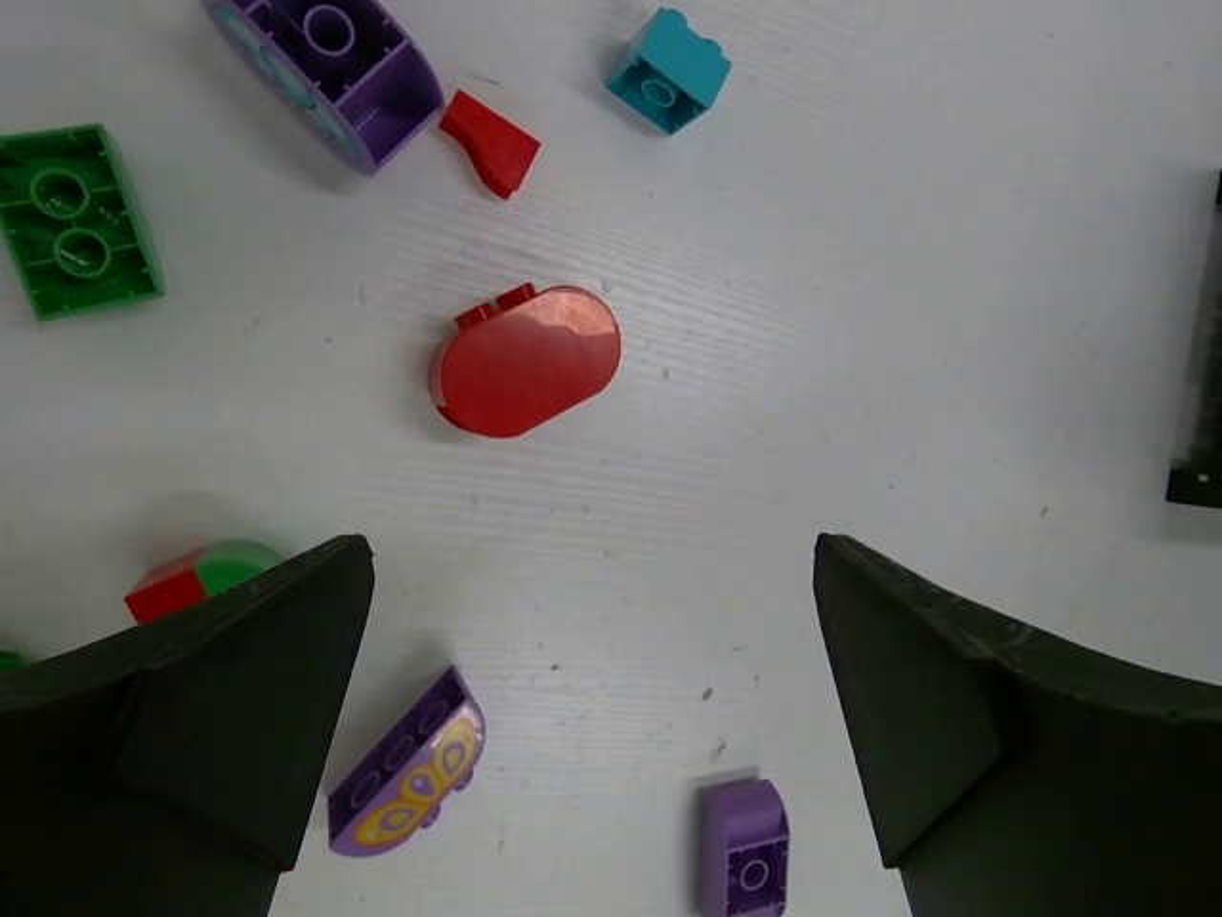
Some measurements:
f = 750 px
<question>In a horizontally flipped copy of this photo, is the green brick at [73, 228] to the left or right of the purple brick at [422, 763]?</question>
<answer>Right</answer>
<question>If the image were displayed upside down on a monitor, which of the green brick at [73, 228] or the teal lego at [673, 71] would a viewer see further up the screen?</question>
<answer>The green brick</answer>
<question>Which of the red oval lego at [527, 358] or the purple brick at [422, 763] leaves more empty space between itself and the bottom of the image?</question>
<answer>The red oval lego</answer>
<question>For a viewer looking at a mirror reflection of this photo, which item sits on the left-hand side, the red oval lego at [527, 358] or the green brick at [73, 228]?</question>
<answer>The red oval lego</answer>
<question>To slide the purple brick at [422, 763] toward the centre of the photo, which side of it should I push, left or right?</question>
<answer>Left</answer>
